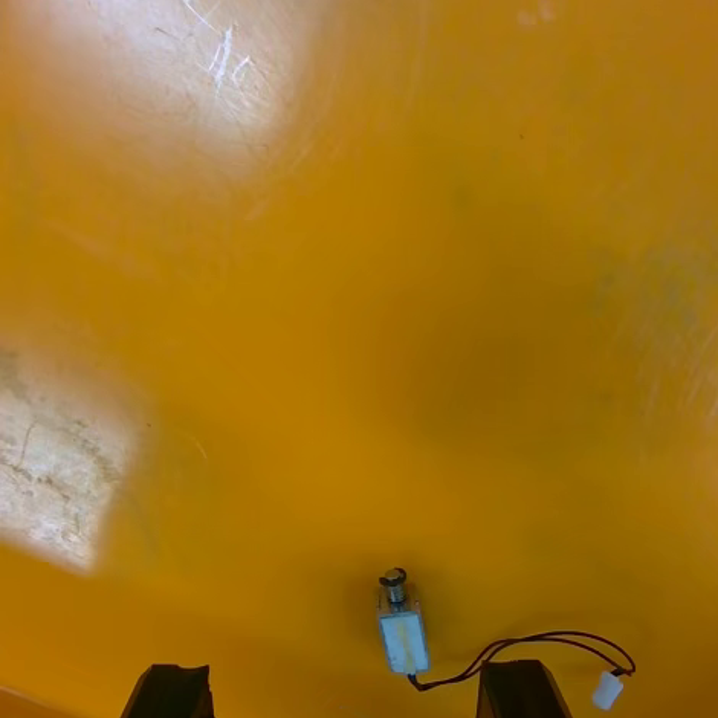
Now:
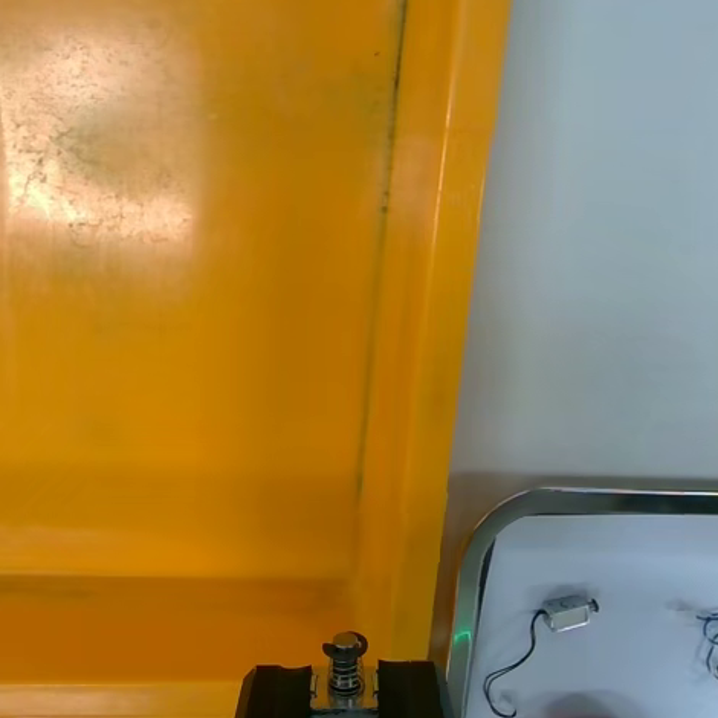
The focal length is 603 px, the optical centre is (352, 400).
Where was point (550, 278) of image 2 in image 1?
out of view
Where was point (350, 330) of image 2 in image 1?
out of view
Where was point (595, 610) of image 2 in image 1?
out of view
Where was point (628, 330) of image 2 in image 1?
out of view
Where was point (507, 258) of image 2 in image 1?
out of view
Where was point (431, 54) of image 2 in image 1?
out of view
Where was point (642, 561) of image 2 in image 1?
out of view
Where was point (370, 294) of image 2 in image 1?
out of view
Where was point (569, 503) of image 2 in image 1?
out of view
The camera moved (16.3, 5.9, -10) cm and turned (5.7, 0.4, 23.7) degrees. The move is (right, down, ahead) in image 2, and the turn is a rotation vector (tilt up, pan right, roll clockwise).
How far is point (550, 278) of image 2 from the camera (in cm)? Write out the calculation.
In image 1: out of view, so can't triangulate
Depth by eye ≈ 26.8 cm
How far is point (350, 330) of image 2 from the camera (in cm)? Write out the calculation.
In image 1: out of view, so can't triangulate
Depth by eye ≈ 26.2 cm
